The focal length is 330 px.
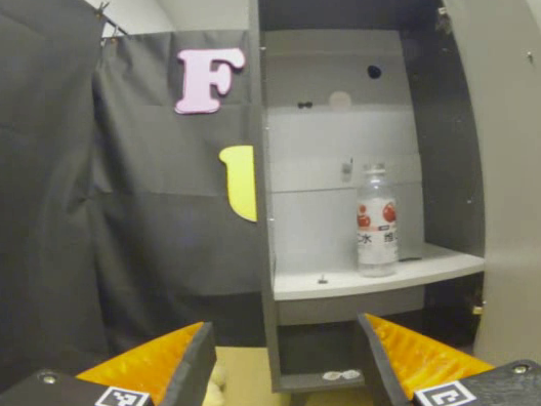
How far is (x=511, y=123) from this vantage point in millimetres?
356

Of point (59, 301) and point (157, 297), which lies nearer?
point (59, 301)

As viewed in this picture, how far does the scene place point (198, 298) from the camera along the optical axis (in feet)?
3.564

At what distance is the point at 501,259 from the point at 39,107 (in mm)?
1294

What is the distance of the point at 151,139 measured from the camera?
1.175m

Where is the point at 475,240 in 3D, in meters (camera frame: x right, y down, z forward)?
(0.362, 0.091, 0.502)

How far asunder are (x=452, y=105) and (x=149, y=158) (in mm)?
1020

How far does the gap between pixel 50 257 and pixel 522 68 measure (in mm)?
1247

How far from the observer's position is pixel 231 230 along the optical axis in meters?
1.141

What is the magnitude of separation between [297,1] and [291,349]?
0.833 m

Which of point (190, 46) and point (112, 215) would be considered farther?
point (190, 46)

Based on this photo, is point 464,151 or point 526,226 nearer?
point 526,226

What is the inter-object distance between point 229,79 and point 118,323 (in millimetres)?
1197

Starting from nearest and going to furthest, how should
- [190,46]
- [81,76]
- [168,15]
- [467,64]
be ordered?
[467,64] → [81,76] → [190,46] → [168,15]

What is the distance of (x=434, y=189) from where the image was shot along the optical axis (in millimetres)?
678

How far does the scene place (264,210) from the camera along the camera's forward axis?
468 mm

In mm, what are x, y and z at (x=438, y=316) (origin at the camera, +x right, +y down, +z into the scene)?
(370, 308, 636)

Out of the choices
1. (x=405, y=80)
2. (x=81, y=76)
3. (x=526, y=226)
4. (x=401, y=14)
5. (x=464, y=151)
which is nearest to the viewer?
(x=526, y=226)

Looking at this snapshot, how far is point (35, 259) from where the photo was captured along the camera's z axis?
2.642 feet

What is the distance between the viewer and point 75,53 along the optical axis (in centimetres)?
102.1

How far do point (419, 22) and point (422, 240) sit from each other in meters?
0.606

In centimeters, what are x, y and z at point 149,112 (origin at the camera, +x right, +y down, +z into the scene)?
(-49.0, -39.6, 119.7)

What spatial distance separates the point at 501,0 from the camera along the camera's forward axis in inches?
11.41
